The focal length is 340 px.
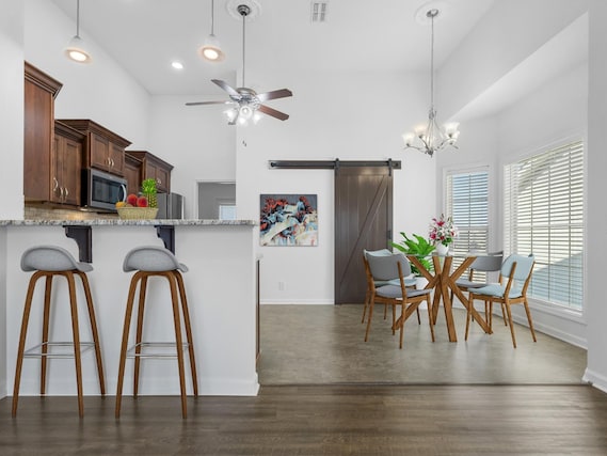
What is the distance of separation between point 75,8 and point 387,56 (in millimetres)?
3844

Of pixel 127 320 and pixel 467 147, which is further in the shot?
pixel 467 147

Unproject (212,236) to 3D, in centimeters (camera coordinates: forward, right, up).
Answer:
(221, -59, -6)

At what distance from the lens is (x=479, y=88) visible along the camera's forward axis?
399 cm

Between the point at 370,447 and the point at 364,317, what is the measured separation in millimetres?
2454

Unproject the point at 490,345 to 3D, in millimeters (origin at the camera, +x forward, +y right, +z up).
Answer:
(3162, 1750, -1099)

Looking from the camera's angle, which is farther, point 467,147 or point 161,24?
point 467,147

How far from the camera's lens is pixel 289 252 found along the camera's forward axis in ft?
17.1

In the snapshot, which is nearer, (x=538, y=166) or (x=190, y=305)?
(x=190, y=305)

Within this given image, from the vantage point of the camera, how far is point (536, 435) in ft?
5.80

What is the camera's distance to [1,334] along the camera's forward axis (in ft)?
7.15

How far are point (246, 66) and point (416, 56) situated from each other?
2452mm

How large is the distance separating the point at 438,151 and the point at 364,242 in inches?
70.0

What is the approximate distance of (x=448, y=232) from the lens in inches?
141

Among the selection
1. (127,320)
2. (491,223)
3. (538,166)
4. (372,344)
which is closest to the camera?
(127,320)

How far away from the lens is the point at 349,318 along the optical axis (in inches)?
168

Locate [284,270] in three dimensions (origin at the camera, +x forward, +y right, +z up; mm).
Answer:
(5198, -294, -654)

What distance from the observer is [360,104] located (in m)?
5.22

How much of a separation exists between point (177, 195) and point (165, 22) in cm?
236

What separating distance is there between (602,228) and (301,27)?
366cm

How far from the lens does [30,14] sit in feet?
11.2

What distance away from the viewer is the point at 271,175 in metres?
5.19

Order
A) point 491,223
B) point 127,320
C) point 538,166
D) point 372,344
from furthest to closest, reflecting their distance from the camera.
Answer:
point 491,223
point 538,166
point 372,344
point 127,320
